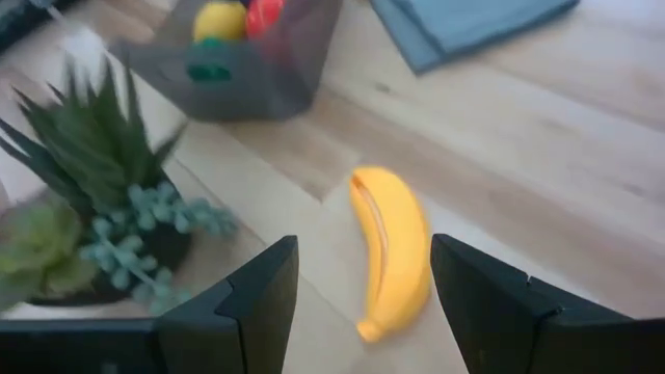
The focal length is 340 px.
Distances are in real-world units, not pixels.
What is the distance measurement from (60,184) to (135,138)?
4.1 centimetres

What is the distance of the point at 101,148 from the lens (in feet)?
0.54

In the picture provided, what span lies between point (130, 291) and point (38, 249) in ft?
0.16

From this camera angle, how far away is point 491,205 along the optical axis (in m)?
0.20

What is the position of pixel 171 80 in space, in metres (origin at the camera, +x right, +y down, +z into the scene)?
(-0.116, -0.077, 0.241)

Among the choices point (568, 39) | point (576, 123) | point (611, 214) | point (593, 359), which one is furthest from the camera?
point (568, 39)

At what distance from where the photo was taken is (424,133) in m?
0.23

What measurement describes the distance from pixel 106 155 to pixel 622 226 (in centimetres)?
26.8

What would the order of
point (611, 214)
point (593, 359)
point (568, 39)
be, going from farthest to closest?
point (568, 39) → point (611, 214) → point (593, 359)

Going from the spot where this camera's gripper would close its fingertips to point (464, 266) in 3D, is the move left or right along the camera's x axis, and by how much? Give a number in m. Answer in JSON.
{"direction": "right", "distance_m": 0.022}

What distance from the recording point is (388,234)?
0.18 meters

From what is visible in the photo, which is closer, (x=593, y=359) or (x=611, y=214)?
(x=593, y=359)

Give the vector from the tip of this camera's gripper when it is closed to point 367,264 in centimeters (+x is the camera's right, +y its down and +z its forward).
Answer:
(1.0, 2.7, 9.3)

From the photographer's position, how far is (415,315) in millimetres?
167

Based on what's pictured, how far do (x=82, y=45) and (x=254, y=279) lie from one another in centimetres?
51.5

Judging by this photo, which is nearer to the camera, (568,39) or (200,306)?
(200,306)

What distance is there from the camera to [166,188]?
0.19m

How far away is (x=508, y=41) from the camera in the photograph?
0.827 feet

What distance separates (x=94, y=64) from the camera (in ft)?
1.31

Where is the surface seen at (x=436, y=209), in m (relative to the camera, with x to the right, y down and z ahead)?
(0.063, 0.013, 0.207)

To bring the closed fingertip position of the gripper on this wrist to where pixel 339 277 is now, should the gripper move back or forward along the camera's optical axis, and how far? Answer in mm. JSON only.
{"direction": "forward", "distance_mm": 94}

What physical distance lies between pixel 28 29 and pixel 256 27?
446mm

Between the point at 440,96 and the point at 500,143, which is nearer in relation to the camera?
the point at 500,143

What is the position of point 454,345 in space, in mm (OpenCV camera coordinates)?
(62, 80, 171)

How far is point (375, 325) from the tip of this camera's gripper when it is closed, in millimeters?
77

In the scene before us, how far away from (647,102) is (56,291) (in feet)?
1.15

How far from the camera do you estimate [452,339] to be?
173 mm
